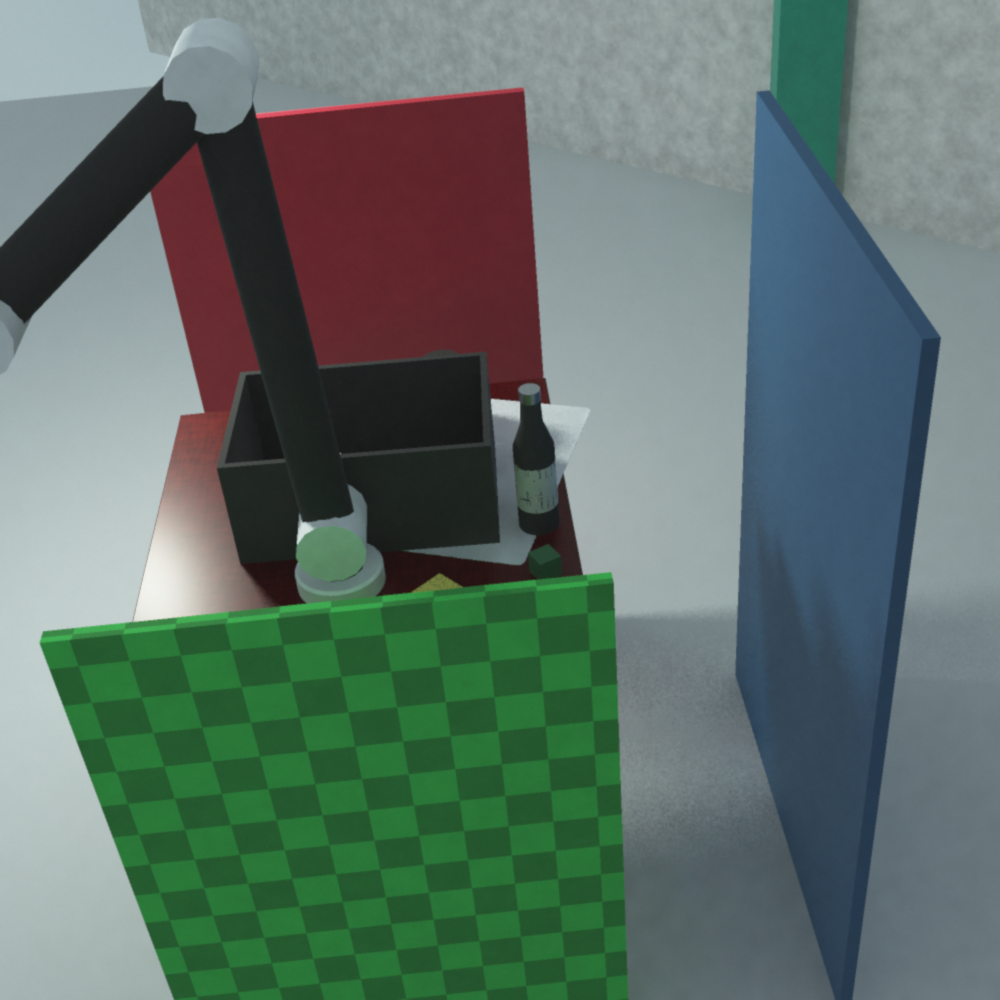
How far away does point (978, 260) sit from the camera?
4.147m

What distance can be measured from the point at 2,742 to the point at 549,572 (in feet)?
4.880

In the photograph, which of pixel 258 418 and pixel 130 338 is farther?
pixel 130 338

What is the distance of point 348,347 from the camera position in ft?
8.166

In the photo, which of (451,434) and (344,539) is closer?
(344,539)

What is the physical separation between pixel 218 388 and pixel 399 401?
0.581 meters

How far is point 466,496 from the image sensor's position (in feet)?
6.183

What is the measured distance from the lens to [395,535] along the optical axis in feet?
6.303

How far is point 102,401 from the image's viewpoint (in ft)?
12.674

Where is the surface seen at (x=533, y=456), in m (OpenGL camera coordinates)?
(0.047, 0.061, -1.861)

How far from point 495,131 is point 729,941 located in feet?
4.681

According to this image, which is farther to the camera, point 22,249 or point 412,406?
point 412,406

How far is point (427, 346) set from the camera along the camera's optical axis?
98.39 inches

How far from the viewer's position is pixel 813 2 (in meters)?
4.018

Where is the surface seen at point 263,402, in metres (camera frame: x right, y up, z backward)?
(-0.368, 0.152, -2.075)

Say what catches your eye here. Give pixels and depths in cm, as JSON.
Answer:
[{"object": "bottle", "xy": [535, 467], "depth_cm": 187.1}]

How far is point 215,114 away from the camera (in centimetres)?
143.3

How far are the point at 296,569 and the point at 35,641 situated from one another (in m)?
1.401
